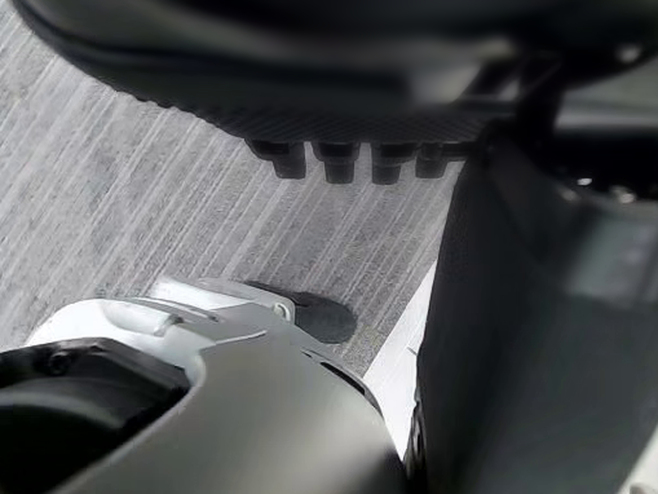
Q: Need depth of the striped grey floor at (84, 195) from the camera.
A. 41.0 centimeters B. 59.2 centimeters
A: B.
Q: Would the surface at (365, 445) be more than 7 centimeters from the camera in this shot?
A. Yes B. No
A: A.
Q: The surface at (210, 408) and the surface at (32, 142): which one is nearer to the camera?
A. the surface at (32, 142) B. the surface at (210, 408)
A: B.
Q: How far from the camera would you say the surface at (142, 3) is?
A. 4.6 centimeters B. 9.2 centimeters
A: A.
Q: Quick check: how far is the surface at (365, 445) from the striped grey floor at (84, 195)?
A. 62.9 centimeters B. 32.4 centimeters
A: A.
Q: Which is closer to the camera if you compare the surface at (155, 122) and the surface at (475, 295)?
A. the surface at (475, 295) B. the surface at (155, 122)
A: A.
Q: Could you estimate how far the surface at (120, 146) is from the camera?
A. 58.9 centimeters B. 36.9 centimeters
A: A.
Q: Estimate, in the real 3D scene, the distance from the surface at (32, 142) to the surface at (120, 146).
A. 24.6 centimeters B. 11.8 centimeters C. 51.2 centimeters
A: B.
